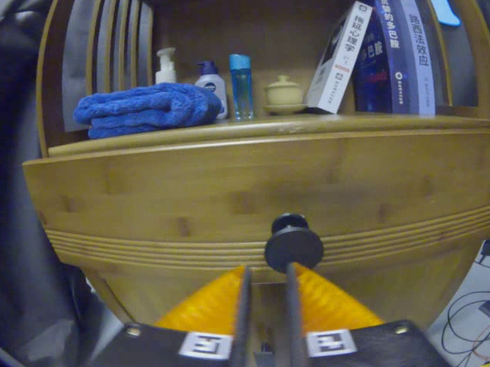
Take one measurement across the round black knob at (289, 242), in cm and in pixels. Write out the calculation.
True size ≈ 3.5 cm
Edge pixels: (264, 247), (319, 238)
Size in the image = √((319 - 264)² + (247 - 238)²) = 56 px
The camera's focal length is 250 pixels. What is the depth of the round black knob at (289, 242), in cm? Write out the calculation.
Depth = focal length · true size / size in the image = 250 · 3.5 / 56 = 15.6 cm
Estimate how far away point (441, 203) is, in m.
0.214
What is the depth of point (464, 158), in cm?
20.8
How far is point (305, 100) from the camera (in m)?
0.502
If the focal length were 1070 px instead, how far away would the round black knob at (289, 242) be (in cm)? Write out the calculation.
Depth = focal length · true size / size in the image = 1070 · 3.5 / 56 = 66.9 cm
